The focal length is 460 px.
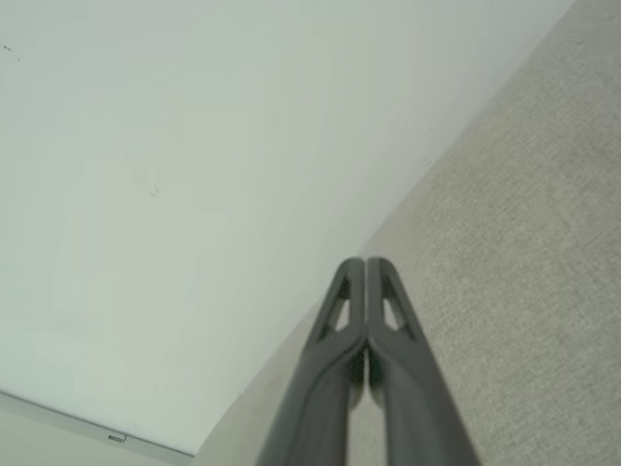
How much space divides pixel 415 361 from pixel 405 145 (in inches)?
23.42

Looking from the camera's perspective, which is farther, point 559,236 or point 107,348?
point 107,348

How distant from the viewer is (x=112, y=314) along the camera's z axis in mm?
884

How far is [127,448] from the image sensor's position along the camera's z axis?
1.12m

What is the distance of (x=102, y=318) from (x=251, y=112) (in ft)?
1.69

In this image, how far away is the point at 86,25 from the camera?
0.60m

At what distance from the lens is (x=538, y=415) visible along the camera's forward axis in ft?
0.61

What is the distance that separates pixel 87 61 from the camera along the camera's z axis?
62.7 cm

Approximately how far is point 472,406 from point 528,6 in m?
0.50

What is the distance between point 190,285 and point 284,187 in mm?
267

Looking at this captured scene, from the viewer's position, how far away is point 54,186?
0.74 meters

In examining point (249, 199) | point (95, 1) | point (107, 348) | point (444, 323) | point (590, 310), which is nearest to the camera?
point (590, 310)

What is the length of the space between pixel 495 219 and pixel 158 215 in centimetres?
58.8

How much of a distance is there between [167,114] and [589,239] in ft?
1.91

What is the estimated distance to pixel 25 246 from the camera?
32.08 inches

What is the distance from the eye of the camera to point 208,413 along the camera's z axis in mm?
1035

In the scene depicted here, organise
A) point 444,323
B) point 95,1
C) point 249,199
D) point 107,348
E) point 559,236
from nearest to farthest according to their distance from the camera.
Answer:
point 559,236 → point 444,323 → point 95,1 → point 249,199 → point 107,348

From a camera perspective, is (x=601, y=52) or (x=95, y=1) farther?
(x=95, y=1)

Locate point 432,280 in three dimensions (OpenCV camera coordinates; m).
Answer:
(0.086, 0.033, 0.313)

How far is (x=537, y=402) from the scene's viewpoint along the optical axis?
0.620 feet

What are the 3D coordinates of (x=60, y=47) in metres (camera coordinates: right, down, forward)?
(-0.320, -0.239, 0.622)

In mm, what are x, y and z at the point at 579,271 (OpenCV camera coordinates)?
(128, 18, 203)

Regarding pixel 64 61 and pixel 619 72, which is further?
pixel 64 61
